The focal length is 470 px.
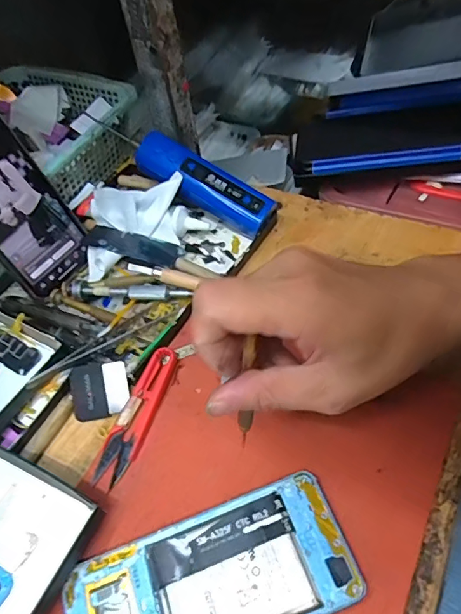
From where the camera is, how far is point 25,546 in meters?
0.27

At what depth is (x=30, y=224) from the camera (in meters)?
0.38

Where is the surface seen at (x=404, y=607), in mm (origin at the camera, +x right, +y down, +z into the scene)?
(91, 158, 246)

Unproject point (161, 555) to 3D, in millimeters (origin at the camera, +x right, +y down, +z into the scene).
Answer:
(-39, 141, 264)

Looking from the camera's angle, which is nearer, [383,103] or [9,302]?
[9,302]

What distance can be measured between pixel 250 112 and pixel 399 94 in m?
0.28

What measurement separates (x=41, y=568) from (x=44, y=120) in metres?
0.41

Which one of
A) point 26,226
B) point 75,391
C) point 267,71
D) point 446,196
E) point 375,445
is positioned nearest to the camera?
point 375,445

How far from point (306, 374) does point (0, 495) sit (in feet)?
0.68

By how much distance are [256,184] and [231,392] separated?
1.285 feet

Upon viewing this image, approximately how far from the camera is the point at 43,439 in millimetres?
323

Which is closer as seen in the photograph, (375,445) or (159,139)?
(375,445)

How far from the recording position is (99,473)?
11.95 inches

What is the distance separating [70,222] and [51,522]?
0.783 ft

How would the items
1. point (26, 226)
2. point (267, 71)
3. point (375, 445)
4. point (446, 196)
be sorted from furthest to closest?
point (267, 71)
point (446, 196)
point (26, 226)
point (375, 445)

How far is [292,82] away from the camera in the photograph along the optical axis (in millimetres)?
724

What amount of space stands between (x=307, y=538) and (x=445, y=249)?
0.855 ft

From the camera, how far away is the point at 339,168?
456 mm

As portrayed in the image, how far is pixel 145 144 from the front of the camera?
410 millimetres

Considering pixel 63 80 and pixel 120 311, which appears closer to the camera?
pixel 120 311

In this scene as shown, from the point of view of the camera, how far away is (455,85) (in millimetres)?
448

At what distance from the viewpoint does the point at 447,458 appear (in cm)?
29.0

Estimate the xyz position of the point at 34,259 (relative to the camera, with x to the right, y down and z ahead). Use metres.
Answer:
(-0.160, -0.039, 0.381)
